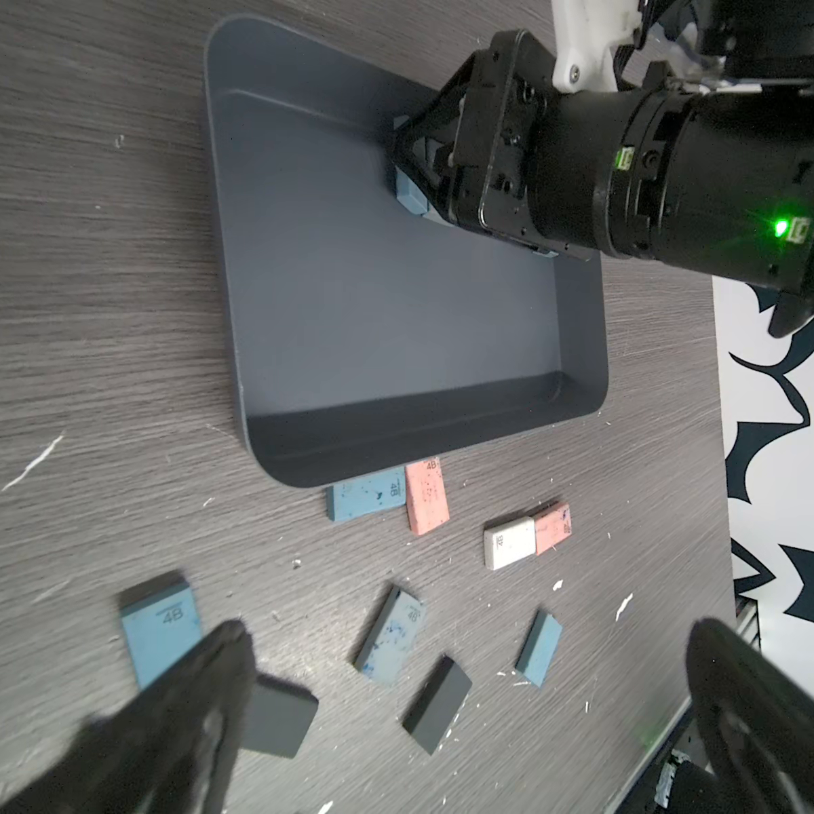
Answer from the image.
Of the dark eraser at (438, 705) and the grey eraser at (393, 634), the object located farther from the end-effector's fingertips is the dark eraser.
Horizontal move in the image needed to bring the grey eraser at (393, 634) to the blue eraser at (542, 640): right.
